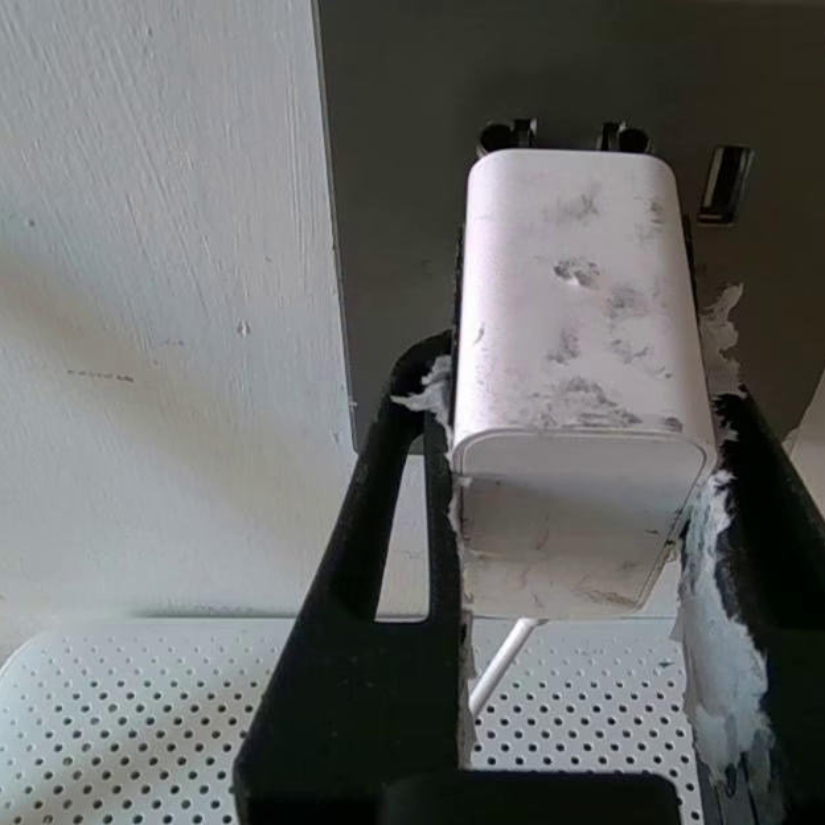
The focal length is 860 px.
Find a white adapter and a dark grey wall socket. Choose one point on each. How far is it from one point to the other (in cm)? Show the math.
White adapter: pixel (582, 452), depth ≈ 9.7 cm
Dark grey wall socket: pixel (770, 82), depth ≈ 12.1 cm
Offset in the image plane ≈ 5.9 cm
Depth offset = 12.1 - 9.7 = 2.4 cm
Distance = √(offset in the image plane² + depth offset²) = √(5.9² + 2.4²) = 6.4 cm
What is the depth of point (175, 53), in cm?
12.9
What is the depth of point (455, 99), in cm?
12.3
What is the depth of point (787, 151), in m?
0.128
